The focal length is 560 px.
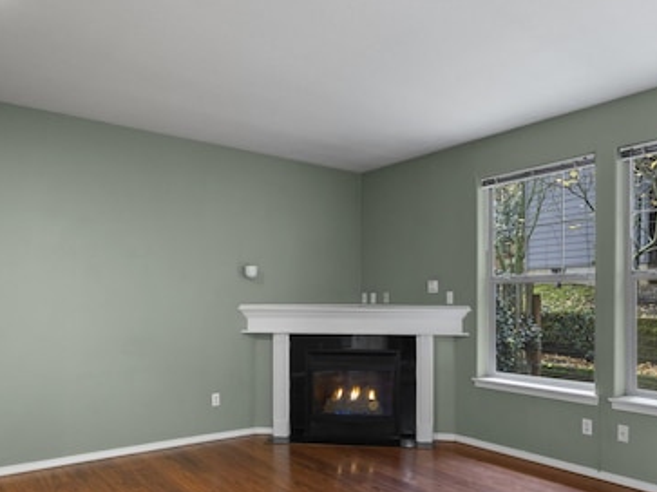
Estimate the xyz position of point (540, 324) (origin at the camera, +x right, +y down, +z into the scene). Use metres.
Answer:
(1.62, 0.61, 4.24)

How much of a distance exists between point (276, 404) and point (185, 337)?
0.93m

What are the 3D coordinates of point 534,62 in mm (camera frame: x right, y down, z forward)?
(1135, -996, 3185)

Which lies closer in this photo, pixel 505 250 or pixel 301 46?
pixel 301 46

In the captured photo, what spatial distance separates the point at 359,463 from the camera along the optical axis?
3907 mm

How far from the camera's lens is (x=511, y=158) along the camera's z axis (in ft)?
14.4

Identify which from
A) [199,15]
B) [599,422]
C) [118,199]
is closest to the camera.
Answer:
[199,15]

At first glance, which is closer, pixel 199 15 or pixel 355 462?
pixel 199 15

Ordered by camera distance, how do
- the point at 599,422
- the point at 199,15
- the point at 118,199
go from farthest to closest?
the point at 118,199
the point at 599,422
the point at 199,15

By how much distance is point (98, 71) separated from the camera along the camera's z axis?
3358 millimetres

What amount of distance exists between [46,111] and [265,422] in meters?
2.93

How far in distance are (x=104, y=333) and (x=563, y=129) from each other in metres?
3.63

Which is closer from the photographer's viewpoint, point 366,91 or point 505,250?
point 366,91

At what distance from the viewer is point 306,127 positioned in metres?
4.37

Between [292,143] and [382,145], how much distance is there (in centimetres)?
76

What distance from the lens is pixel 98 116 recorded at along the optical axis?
4171mm

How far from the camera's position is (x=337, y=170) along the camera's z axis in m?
5.64

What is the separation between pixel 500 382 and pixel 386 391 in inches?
36.3

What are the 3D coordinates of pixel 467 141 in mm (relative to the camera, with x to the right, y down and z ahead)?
(1149, -838, 4714)

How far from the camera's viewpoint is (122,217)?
4308mm

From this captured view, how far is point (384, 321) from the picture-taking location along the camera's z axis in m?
4.59

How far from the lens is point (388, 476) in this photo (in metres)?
3.62

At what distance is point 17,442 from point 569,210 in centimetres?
418
